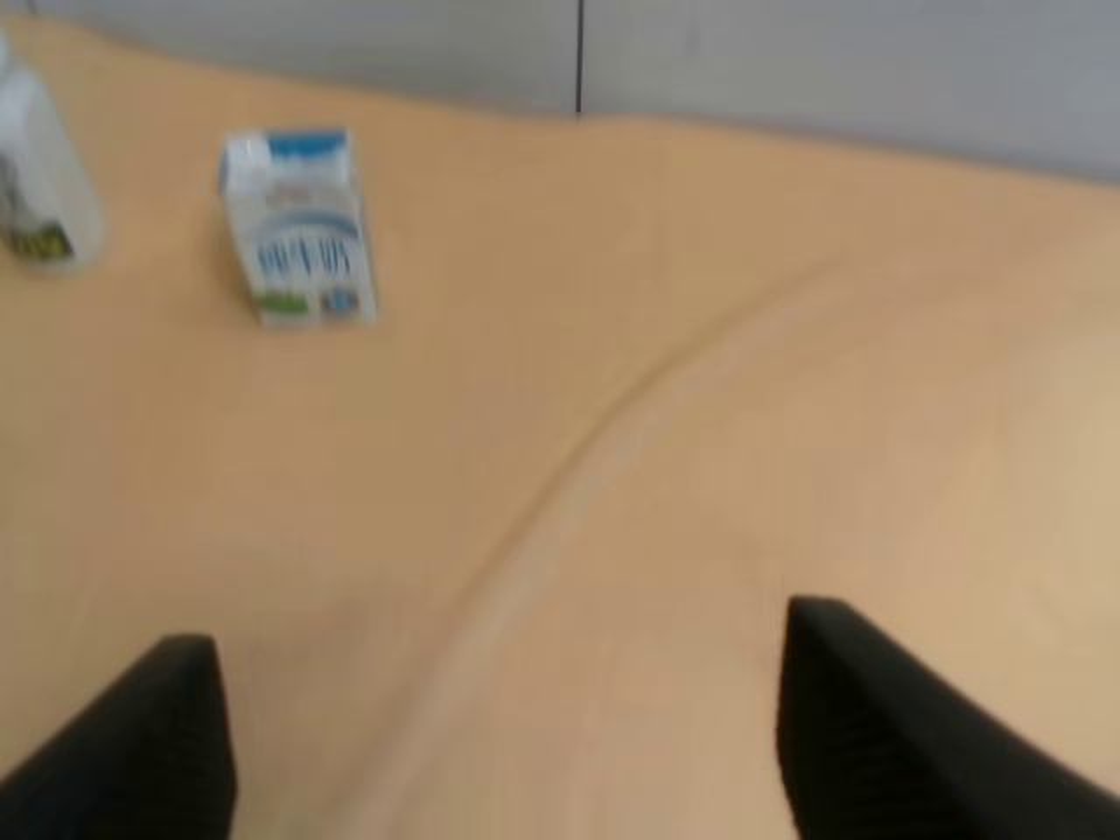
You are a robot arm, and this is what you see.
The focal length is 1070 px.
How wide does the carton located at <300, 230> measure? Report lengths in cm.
6.6 cm
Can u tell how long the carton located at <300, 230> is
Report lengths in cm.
10.3 cm
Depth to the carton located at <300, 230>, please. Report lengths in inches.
20.9 in
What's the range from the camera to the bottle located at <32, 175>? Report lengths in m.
0.555 m
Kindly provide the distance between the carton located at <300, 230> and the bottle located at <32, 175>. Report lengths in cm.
14.8 cm
